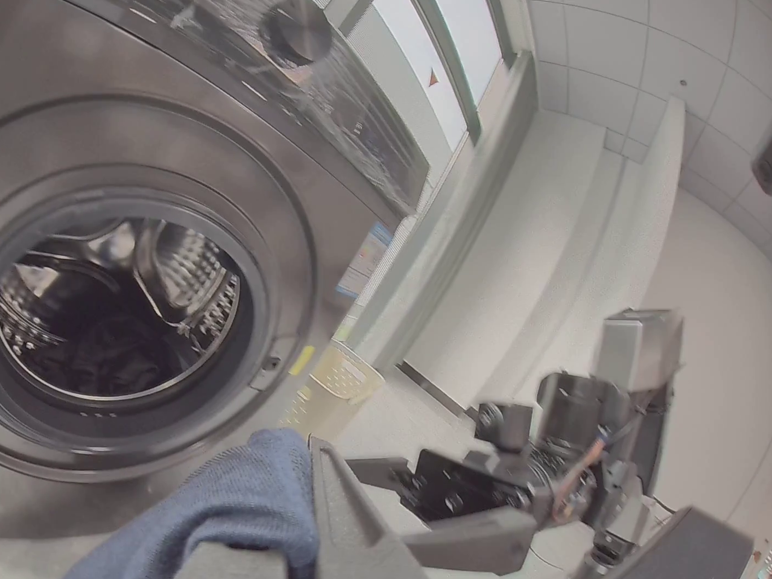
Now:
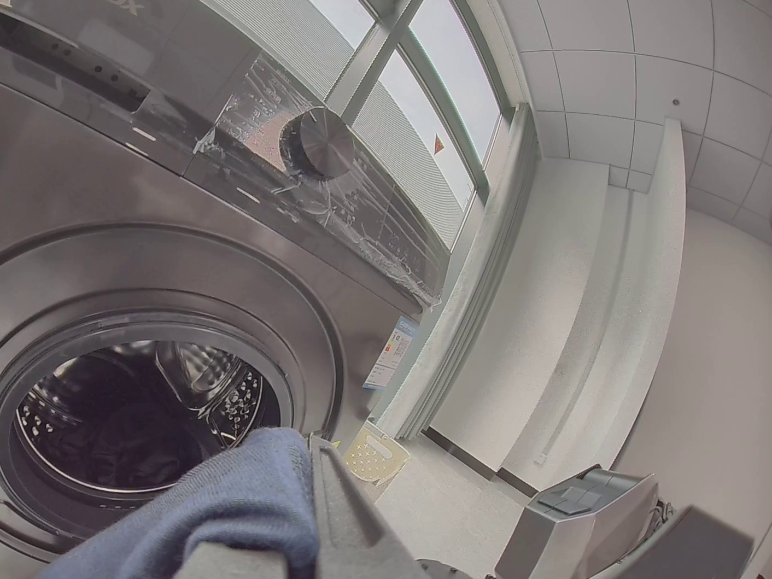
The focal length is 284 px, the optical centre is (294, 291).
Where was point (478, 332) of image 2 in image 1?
[457, 272]
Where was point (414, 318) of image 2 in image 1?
[390, 225]
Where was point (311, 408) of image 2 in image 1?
[286, 309]
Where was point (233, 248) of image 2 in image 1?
[209, 125]
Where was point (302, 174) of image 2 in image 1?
[279, 55]
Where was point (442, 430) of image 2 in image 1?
[415, 365]
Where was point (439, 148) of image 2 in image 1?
[433, 83]
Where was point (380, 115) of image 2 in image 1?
[373, 38]
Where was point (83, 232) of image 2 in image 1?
[61, 104]
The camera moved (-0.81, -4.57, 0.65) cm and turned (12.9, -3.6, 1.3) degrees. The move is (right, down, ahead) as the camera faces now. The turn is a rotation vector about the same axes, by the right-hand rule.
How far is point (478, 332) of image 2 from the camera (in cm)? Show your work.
Same point in image 1: (457, 272)
Lens distortion: too large to triangulate
Depth ≈ 208.6 cm
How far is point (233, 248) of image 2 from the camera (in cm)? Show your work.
Same point in image 1: (209, 125)
Lens distortion: too large to triangulate
Depth ≈ 21.4 cm
